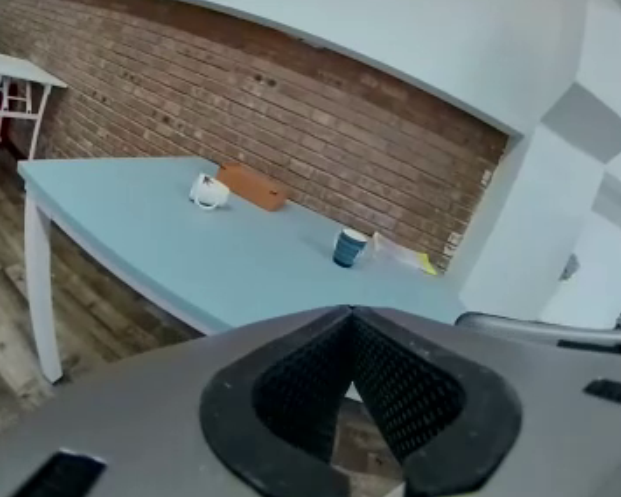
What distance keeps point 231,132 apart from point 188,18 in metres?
0.664

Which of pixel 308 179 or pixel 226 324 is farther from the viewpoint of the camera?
pixel 308 179

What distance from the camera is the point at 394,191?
104.3 cm

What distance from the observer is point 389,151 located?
0.994 m

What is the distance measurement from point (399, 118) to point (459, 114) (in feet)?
0.858

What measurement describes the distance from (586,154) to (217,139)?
1591mm

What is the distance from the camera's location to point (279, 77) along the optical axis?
972 millimetres

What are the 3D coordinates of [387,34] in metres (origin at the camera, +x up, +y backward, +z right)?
(0.771, -0.726, 0.270)

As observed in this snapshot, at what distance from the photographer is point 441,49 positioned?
70.7 cm

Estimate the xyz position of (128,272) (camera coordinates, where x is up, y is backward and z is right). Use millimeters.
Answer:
(-51, -415, -303)

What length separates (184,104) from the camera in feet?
3.546

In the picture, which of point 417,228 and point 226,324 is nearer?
point 226,324

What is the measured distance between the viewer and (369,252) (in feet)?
3.034

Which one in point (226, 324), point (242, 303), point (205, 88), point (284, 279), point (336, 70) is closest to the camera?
point (226, 324)

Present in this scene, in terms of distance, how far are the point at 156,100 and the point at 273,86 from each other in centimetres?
63.1

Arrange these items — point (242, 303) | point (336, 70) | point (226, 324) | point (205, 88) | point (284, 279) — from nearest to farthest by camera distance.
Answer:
point (226, 324) < point (242, 303) < point (284, 279) < point (336, 70) < point (205, 88)

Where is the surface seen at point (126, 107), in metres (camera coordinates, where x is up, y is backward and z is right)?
(0.681, -1.141, -1.005)

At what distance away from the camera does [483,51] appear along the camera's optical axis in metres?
0.673

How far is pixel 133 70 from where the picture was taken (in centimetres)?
107.4

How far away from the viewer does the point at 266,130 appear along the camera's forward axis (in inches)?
41.49

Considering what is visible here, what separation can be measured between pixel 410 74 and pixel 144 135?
1.288 metres

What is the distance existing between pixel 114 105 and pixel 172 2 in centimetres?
63.7

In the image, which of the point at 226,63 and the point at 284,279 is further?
the point at 226,63
